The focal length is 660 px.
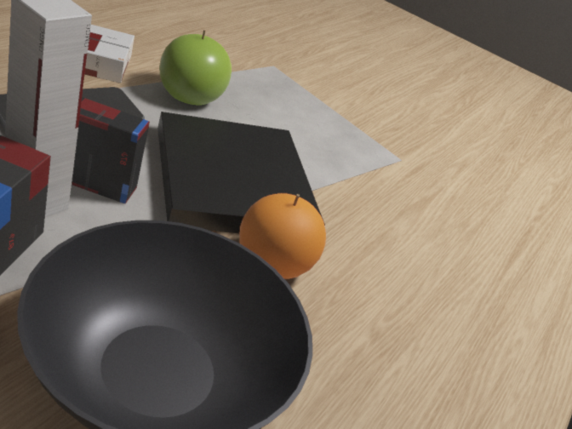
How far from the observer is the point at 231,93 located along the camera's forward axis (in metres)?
0.796

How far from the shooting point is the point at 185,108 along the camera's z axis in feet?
2.414

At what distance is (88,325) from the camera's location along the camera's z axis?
1.464ft

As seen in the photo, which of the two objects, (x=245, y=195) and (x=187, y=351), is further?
(x=245, y=195)

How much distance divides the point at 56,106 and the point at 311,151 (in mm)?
335

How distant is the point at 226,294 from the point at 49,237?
15.2 cm

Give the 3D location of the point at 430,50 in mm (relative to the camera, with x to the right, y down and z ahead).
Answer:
(245, -279, 1131)

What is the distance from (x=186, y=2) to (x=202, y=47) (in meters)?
0.322

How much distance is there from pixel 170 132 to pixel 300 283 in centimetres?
20.7

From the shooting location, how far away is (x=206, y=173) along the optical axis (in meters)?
0.609

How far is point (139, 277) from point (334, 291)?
0.568 ft

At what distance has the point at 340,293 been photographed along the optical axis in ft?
1.859

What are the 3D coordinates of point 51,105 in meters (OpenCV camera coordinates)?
(-0.168, -0.078, 0.466)

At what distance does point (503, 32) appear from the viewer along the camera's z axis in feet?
3.915

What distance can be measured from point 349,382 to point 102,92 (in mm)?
406

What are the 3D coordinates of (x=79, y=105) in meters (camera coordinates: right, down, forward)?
(-0.154, -0.082, 0.487)

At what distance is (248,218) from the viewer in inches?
20.94

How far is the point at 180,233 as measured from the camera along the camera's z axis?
485 millimetres

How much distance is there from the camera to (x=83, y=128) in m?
0.537
